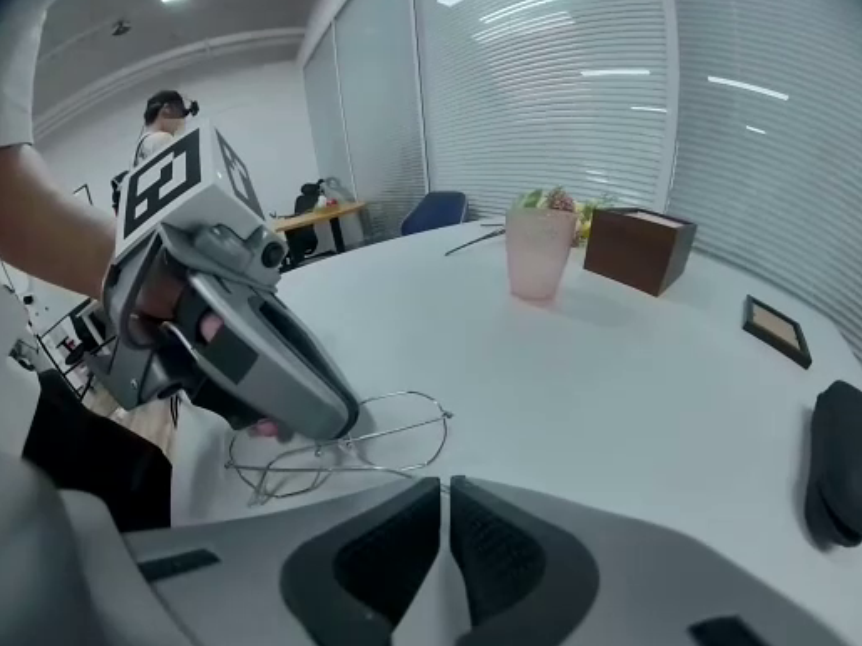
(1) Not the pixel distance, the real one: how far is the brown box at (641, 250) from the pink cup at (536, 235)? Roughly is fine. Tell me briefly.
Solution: About 7 inches apart.
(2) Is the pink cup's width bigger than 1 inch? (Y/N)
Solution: Y
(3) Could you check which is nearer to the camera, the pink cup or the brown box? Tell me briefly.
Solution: The pink cup, by the look of it.
